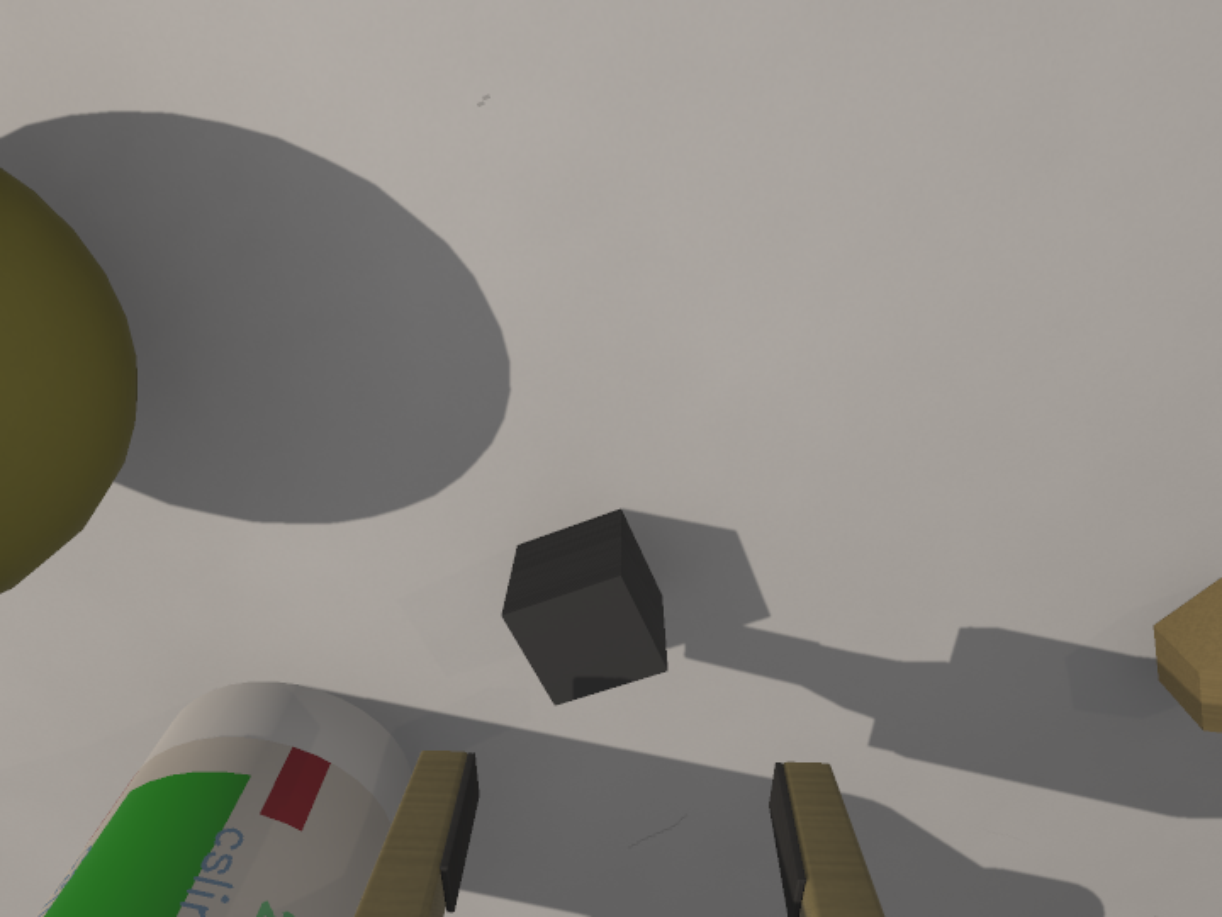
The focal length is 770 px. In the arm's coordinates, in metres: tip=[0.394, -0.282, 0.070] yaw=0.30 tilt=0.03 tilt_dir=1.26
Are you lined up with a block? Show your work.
Block: at (586, 608)
Going straight down, the gripper lands at: (623, 676)
Error right in the picture ≈ -0.007 m
Error up in the picture ≈ 0.015 m
Picture right, in the arm's axes = (cos(yaw), sin(yaw)) = (cos(0.30), sin(0.30)) = (0.955, 0.296)
Picture up, in the arm's axes = (-sin(yaw), cos(yaw)) = (-0.296, 0.955)
Move = error right × picture right + error up × picture up = -0.007 × (0.955, 0.296) + 0.015 × (-0.296, 0.955) = (-0.011, 0.012) m
New position = tip + move = (0.394, -0.282) + (-0.011, 0.012) = (0.383, -0.270) m
Length of the move = √((-0.011)² + 0.012²) = 0.016 m
Lined up (within 0.02 m)? 0.016 < 0.02, so yes
